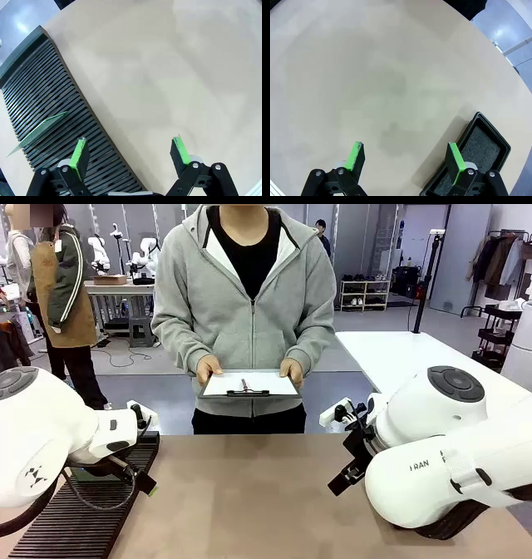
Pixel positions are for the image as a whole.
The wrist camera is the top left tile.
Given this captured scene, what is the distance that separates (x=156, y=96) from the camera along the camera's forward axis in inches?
9.74

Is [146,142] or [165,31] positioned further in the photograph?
[165,31]

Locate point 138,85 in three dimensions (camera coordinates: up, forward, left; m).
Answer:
(0.025, 0.253, -0.013)

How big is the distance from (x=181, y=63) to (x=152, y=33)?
0.079 meters

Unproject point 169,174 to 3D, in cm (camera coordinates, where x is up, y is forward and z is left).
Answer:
(-12.9, 22.8, -6.7)

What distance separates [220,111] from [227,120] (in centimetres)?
2.2

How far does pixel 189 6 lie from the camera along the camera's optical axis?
26.3cm

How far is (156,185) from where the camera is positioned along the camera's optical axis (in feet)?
0.747

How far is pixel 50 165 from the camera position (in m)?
0.230

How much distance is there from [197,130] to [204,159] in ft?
0.182

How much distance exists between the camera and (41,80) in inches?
9.95

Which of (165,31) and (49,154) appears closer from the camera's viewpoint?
(49,154)

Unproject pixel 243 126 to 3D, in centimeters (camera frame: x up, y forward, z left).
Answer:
(-4.9, 22.3, -21.4)

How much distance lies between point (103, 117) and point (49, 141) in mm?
113

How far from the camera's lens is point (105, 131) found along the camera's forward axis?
24.7cm

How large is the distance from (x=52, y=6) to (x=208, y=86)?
1.901m

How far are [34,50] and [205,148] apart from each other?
0.389 meters

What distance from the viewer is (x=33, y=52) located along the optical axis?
10.23 inches

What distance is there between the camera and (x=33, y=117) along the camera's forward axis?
246 millimetres

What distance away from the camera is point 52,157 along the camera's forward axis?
230 millimetres

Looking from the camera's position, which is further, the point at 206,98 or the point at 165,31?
the point at 165,31
